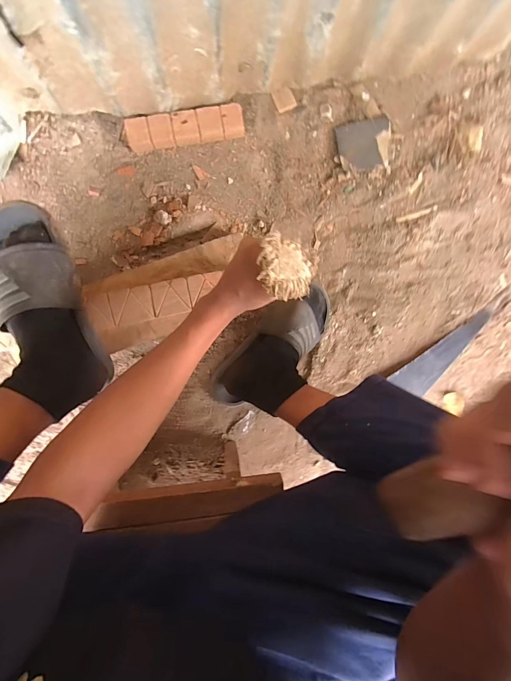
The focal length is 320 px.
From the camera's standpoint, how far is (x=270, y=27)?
0.434 meters

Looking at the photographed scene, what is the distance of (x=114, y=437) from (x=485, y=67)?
835 millimetres

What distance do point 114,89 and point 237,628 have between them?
0.691 metres

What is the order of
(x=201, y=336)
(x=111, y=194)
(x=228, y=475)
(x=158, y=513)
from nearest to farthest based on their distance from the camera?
(x=201, y=336), (x=158, y=513), (x=228, y=475), (x=111, y=194)

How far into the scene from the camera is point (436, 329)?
63.4 cm

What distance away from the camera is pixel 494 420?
0.132m

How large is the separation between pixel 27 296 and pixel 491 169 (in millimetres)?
775

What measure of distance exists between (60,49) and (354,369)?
2.097 feet

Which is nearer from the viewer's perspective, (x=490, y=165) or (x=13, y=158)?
(x=13, y=158)

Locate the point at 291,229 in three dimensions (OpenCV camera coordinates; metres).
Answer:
(0.065, -0.198, 0.582)

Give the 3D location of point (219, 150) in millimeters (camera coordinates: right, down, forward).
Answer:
(-61, -323, 552)

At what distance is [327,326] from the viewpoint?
60.1 cm

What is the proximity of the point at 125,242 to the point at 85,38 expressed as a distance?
0.255 m

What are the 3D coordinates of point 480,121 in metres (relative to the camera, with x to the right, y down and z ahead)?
(0.404, -0.393, 0.584)

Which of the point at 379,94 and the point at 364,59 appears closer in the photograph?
the point at 364,59

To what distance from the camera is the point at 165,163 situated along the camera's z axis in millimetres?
548

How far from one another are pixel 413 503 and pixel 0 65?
651 mm

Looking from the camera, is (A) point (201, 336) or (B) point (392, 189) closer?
(A) point (201, 336)

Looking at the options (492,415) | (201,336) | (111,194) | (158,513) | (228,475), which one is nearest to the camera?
(492,415)

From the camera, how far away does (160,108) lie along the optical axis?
506 millimetres

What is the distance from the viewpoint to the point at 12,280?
0.366 m

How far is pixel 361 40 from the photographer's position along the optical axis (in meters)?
0.481

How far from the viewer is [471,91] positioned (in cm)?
58.2
